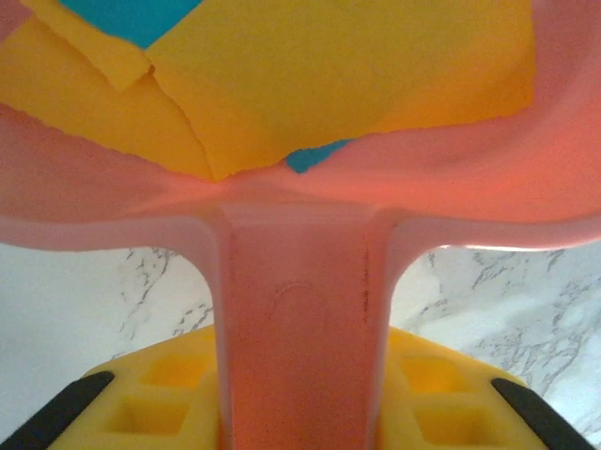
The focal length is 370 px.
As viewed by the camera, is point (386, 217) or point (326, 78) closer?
point (386, 217)

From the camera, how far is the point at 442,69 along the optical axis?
0.08m

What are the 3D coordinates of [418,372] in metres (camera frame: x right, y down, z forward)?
(0.024, 0.030, 0.073)

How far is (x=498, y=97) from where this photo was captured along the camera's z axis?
79 millimetres

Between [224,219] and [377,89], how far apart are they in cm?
4.6

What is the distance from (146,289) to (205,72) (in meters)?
0.07

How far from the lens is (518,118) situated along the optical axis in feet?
0.26

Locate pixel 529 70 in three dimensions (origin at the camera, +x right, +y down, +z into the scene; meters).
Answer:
(0.049, -0.032, 0.077)

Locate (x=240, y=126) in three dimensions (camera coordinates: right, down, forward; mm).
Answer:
(-13, -21, 80)

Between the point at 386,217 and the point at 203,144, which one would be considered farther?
the point at 203,144

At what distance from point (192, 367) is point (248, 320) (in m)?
0.03

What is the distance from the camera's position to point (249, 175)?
0.267 feet

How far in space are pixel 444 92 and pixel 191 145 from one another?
56 millimetres

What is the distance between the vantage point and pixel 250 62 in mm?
76

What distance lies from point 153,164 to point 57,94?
0.02 m

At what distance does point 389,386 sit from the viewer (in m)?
0.06

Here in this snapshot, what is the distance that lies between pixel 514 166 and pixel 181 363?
0.08 m

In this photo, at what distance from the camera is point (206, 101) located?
7.8cm

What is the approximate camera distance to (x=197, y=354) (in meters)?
0.07

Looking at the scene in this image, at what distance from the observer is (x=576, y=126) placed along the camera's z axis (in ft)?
0.24
